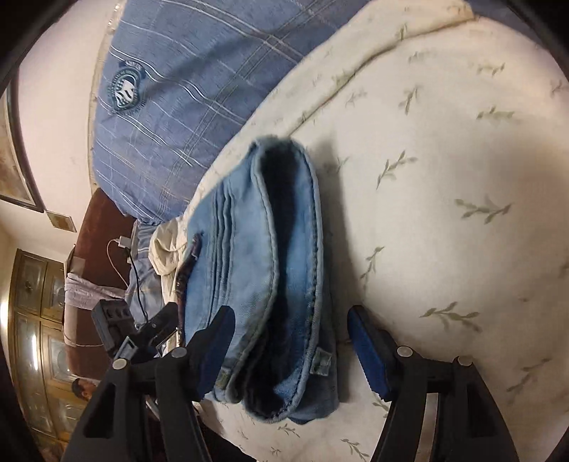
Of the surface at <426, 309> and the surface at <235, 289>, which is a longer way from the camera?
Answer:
The surface at <235, 289>
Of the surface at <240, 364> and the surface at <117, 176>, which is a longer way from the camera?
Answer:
The surface at <117, 176>
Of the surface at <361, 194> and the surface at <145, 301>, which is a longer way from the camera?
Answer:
The surface at <145, 301>
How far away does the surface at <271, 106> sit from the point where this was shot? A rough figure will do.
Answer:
Approx. 26 cm
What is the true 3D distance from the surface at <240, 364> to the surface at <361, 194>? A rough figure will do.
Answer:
Approx. 12 cm
